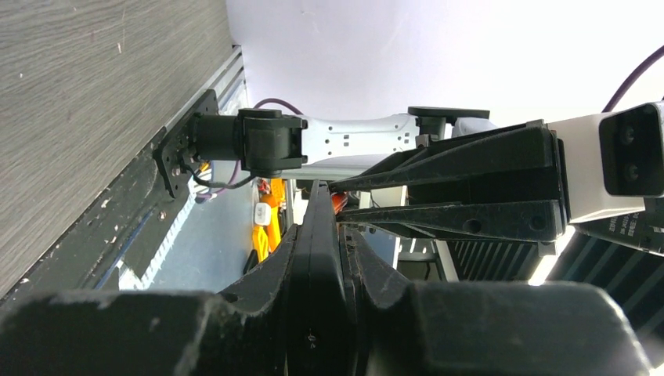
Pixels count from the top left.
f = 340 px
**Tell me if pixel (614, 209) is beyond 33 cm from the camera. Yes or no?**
No

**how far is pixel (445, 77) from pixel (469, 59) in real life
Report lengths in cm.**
Just about 5.6 cm.

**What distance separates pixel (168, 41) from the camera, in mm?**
About 399 mm from the camera.

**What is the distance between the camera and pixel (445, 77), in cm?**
Looks like 71.1 cm.

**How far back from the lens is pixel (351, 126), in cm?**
Close to 47.5 cm.

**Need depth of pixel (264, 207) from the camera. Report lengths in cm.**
Depth: 86.7 cm.

